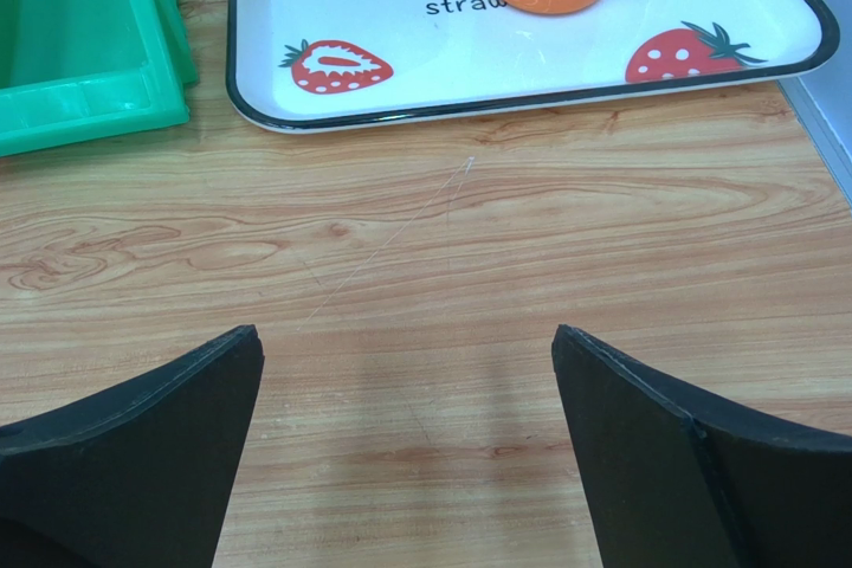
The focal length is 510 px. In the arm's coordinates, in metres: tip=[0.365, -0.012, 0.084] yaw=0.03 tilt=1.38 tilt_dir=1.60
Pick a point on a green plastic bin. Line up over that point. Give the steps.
Green plastic bin: at (28, 97)
Spot straight below the gripper: (411, 405)
Offset right in the image: about -0.180 m
Offset up in the image: about 0.135 m
Image right, in the arm's axes = (cos(yaw), sin(yaw)) = (cos(0.03), sin(0.03)) = (1.000, 0.030)
Image up, in the arm's axes = (-sin(yaw), cos(yaw)) = (-0.030, 1.000)
Move = offset right * image right + offset up * image up = -0.180 * (1.000, 0.030) + 0.135 * (-0.030, 1.000) = (-0.184, 0.130) m
Goal = tip + move = (0.365, -0.012) + (-0.184, 0.130) = (0.181, 0.118) m
Distance to move = sqrt((-0.184)^2 + 0.130^2) = 0.225 m
Lined up to begin with (within 0.02 m)? 0.225 >= 0.02, so no
